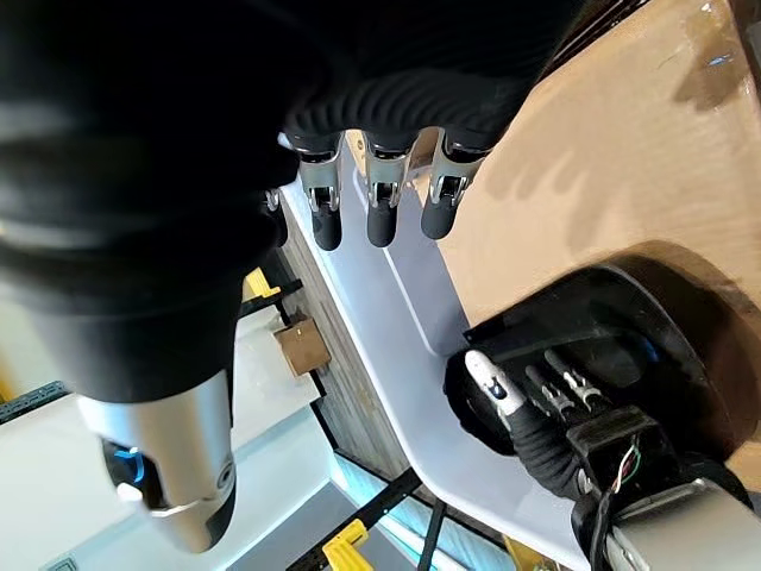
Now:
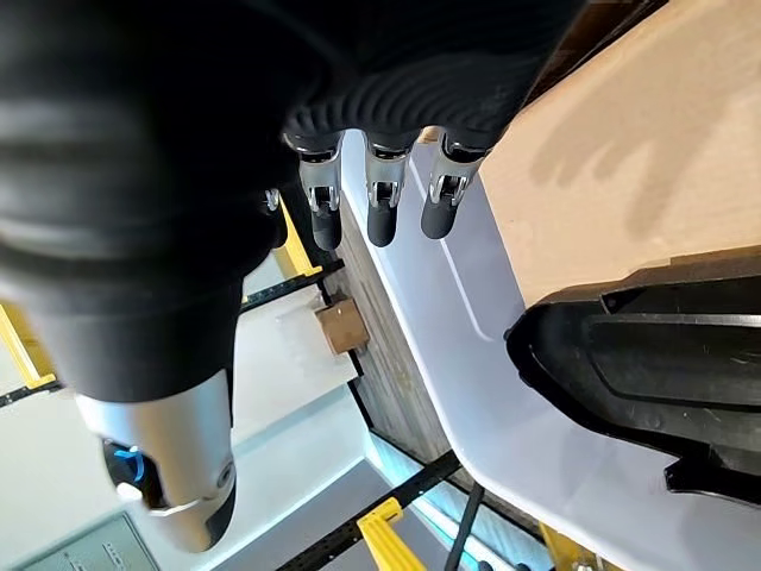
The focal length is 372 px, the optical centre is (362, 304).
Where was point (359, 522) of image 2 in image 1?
[324, 548]
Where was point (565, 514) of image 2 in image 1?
[513, 520]
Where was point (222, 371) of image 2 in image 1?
on the gripper
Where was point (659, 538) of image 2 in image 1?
hidden
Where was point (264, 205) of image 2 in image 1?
on the gripper
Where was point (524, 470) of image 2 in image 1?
[476, 480]
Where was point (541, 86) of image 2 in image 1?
hidden
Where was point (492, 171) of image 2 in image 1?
hidden
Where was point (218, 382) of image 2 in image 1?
on the gripper
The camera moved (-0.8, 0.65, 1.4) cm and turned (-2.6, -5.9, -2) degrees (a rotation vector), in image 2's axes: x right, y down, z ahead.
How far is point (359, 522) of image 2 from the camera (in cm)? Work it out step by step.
Same point in image 1: (324, 548)
Lens distortion: small
Corrected for the turn = (324, 548) rotated by (2.6, 5.9, 2) degrees = (355, 522)
Parallax in x = 355 − 359 = -4 px, too small to triangulate
Depth by eye ≈ 68.9 cm
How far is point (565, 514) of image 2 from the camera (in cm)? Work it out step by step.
Same point in image 1: (513, 520)
Lens distortion: small
Corrected for the turn = (513, 520) rotated by (2.6, 5.9, 2) degrees = (547, 513)
Parallax in x = 547 − 565 = -18 px
Pixels from centre = 547 − 362 = 185 px
Depth = (focal length × move right − pixels from centre × move ahead) / parallax = (372 × (-0.8) − 185 × 1.4) / (-18) = (-297.6 − 259) / (-18) = -556.6 / (-18) = 30.9 cm
